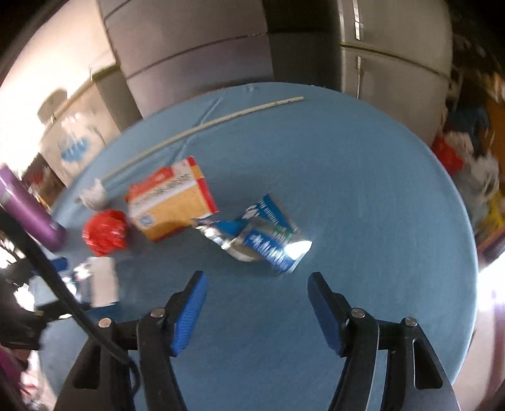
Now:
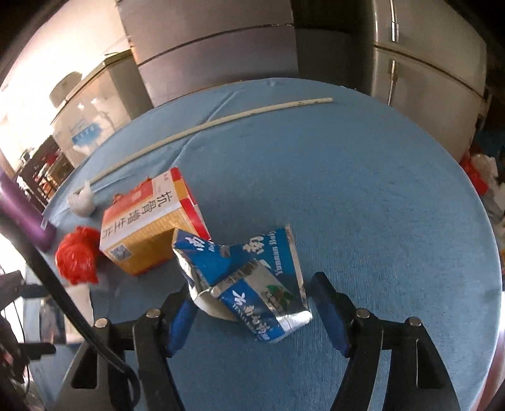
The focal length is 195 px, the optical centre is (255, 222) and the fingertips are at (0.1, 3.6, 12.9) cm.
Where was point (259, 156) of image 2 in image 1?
[248, 146]
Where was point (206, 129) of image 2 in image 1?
[201, 130]
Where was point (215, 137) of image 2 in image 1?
[209, 136]
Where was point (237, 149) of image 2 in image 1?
[230, 142]
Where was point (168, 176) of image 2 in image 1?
[185, 163]
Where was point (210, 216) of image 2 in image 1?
[216, 191]
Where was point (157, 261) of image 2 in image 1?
[175, 229]
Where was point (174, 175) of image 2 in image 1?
[190, 162]
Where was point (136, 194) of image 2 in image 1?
[159, 176]
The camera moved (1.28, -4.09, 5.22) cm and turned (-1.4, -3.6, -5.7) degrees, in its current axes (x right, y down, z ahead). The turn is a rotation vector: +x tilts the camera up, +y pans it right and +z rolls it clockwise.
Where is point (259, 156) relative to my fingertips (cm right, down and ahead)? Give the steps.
Same point in image 1: (248, 146)
Lens distortion: too large to triangulate
Depth by eye: about 20.9 cm
Right of the camera: about 0.5 cm
Down from the camera: about -7.3 cm
Offset = (right, down, depth) - fingertips = (0.5, -7.3, 20.9) - (0.1, 3.6, 12.9) = (0.4, -10.9, 8.0) cm
Between the fingers? no
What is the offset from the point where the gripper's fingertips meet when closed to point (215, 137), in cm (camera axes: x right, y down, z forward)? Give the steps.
Same point in image 1: (209, 136)
Lens distortion: small
Corrected for the turn = (209, 136) rotated by (1.4, 3.6, 5.7) degrees = (230, 128)
Parallax in x = 230 - 215 = 15 px
Pixels from centre = 230 - 255 = -25 px
Depth = (focal length * move right - pixels from centre * move ahead) / parallax = (195 * 1.28 - (-25) * 5.22) / 15 = (249.6 - (-130.5)) / 15 = 380.1 / 15 = 25.3 cm
Right of the camera: about -5.7 cm
Down from the camera: about -11.9 cm
Offset = (right, down, depth) - fingertips = (-5.7, -11.9, 25.3) - (0.1, 3.6, 12.9) = (-5.8, -15.5, 12.4) cm
Between the fingers? no
